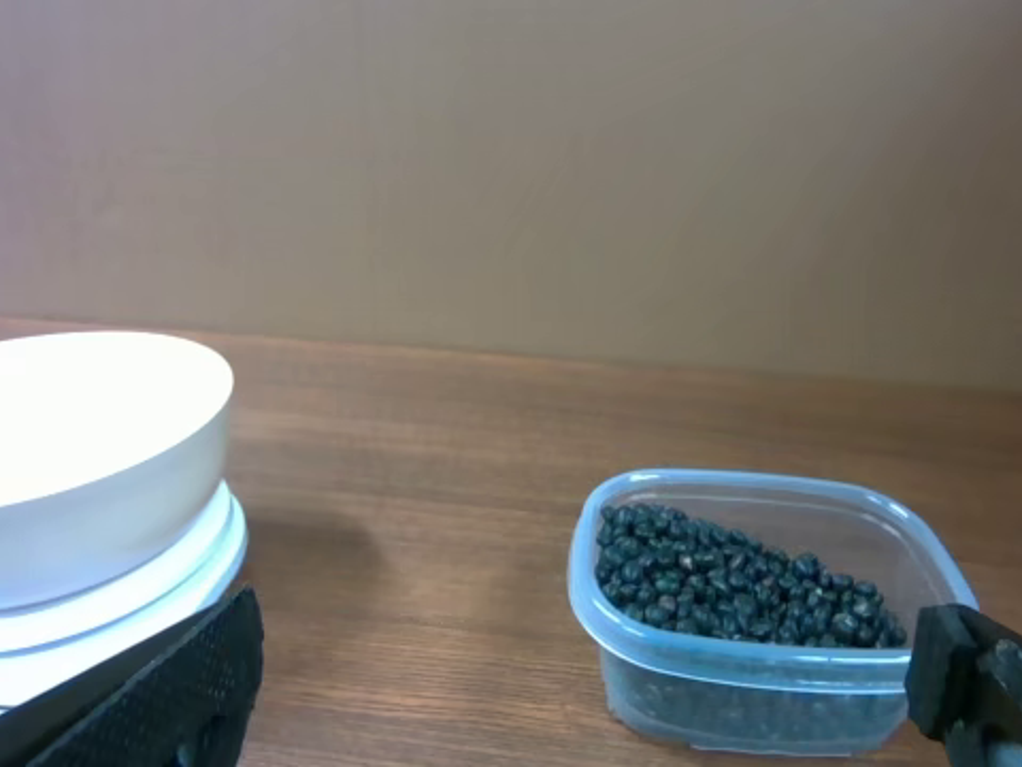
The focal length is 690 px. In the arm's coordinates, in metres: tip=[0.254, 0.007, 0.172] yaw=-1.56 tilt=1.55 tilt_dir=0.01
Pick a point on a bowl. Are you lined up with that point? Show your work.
Bowl: pixel (73, 416)
Spot straight below the gripper: below the picture
Error right in the picture ≈ -0.277 m
Error up in the picture ≈ 0.253 m
Picture right, in the arm's axes = (cos(yaw), sin(yaw)) = (cos(-1.56), sin(-1.56)) = (0.011, -1.000)
Picture up, in the arm's axes = (-sin(yaw), cos(yaw)) = (1.000, 0.011)
Move = error right · picture right + error up · picture up = -0.277 · (0.011, -1.000) + 0.253 · (1.000, 0.011) = (0.250, 0.280) m
Goal = tip + move = (0.254, 0.007) + (0.250, 0.280) = (0.504, 0.287) m
Distance to move = √(0.250² + 0.280²) = 0.375 m
Lined up (within 0.02 m)? 0.375 ≥ 0.02, so no
